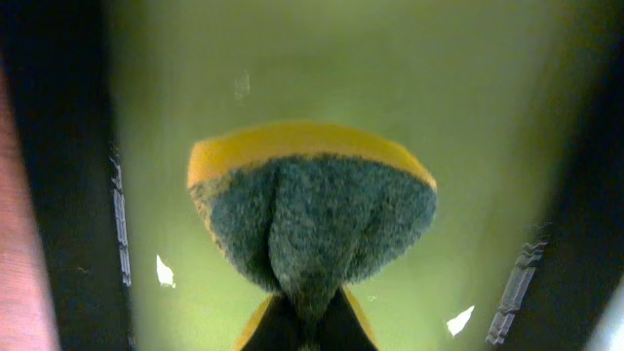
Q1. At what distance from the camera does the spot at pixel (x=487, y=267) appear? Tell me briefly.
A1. Maybe 14.6 centimeters.

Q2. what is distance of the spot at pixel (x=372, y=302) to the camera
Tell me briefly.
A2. Somewhere near 15.7 centimeters.

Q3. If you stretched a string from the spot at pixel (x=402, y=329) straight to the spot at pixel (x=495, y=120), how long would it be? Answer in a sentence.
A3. They're about 11.0 centimeters apart.

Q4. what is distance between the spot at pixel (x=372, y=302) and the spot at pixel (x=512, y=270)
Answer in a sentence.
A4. That's roughly 6.6 centimeters.

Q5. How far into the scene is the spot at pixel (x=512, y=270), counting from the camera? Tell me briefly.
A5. 14.5 centimeters or so.

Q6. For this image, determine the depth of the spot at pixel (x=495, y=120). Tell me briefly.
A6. About 12.5 centimeters from the camera.

